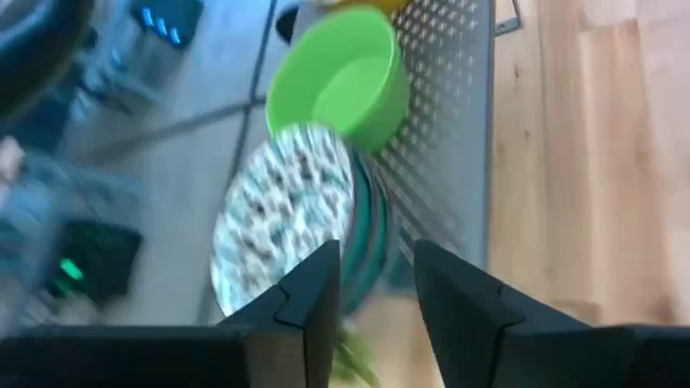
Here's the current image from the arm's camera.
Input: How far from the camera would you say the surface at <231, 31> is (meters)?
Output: 2.656m
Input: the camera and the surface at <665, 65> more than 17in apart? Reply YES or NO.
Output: NO
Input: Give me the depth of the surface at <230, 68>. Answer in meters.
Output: 2.469m
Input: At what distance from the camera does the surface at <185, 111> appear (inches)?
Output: 105.6in
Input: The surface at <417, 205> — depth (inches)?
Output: 9.5in
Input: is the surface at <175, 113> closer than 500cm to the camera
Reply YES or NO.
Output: YES
